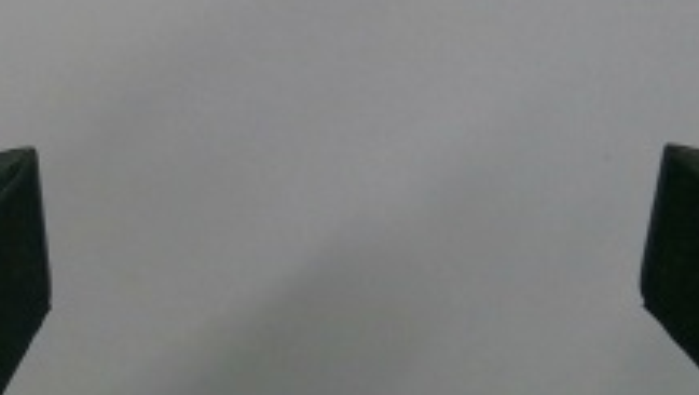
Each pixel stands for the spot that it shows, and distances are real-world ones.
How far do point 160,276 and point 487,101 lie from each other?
8.4 cm

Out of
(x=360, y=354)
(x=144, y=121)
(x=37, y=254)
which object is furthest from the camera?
(x=144, y=121)

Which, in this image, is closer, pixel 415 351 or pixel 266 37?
pixel 415 351

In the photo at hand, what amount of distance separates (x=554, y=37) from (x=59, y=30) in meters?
0.126

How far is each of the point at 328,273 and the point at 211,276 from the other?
2.5cm

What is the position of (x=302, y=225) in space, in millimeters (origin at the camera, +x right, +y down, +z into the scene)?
(-11, 6, 154)

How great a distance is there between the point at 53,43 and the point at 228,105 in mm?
53

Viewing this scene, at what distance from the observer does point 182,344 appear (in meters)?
0.143

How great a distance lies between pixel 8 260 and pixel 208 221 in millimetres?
73

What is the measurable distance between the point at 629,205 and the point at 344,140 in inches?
2.42

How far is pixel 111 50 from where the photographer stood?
17.4 cm

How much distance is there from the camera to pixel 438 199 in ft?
0.510

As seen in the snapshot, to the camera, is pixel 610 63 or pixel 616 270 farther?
pixel 610 63

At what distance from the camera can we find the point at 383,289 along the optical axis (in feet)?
0.484

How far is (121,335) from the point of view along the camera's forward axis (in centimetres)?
14.4

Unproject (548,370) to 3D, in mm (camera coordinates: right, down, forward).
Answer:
(37, 32, 141)

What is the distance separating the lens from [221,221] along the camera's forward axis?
0.154m

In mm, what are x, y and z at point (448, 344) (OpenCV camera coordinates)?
(19, 28, 143)

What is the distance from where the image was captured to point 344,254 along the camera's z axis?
0.151 meters

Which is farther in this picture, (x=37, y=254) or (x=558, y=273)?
(x=558, y=273)

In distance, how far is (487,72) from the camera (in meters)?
0.169

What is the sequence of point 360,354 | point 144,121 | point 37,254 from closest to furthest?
point 37,254 → point 360,354 → point 144,121

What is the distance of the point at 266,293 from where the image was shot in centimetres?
14.7
